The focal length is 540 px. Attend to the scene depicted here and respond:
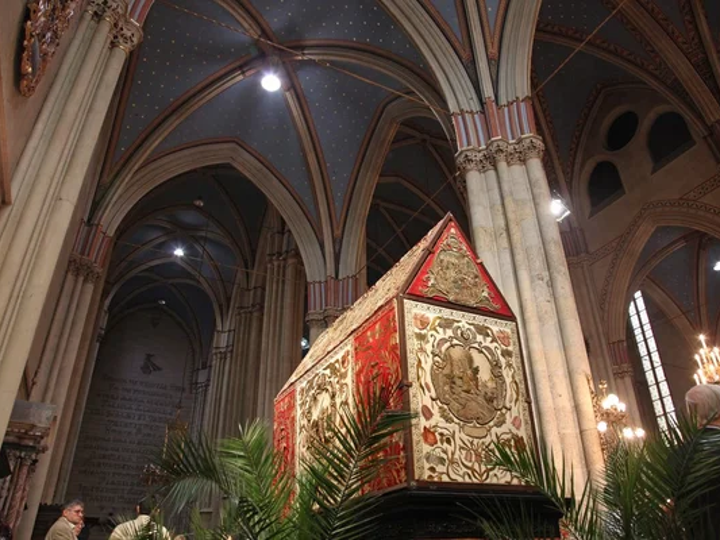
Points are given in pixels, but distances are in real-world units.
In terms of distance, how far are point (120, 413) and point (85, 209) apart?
12773 mm

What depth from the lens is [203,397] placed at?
20900 mm

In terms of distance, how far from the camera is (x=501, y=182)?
7753mm

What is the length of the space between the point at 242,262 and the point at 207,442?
48.4 feet

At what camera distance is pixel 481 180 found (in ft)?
26.1

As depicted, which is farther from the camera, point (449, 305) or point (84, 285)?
point (84, 285)

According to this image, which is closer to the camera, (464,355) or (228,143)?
(464,355)

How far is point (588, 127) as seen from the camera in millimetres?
14430

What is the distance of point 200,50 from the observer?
11.1 meters

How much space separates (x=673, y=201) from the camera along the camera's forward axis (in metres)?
12.8

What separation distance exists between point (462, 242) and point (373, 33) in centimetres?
833

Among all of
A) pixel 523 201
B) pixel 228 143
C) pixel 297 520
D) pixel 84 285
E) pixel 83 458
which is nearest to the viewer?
pixel 297 520

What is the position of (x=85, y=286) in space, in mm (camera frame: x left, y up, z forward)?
(5290, -327, 10642)

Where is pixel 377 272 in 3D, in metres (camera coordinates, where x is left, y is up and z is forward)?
(-0.65, -0.08, 19.99)

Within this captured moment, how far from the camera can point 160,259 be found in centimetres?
1978

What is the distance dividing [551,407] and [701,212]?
878 centimetres

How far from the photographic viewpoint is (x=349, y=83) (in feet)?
39.5

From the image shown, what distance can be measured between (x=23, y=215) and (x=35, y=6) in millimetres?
1328

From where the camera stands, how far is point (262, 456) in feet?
7.52

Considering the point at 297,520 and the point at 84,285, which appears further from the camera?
the point at 84,285

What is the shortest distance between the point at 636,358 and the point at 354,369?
1826cm

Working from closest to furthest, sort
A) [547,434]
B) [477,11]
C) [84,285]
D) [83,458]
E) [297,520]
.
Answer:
[297,520] < [547,434] < [477,11] < [84,285] < [83,458]

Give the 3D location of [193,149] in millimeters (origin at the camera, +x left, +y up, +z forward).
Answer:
(3799, 2767, 12545)
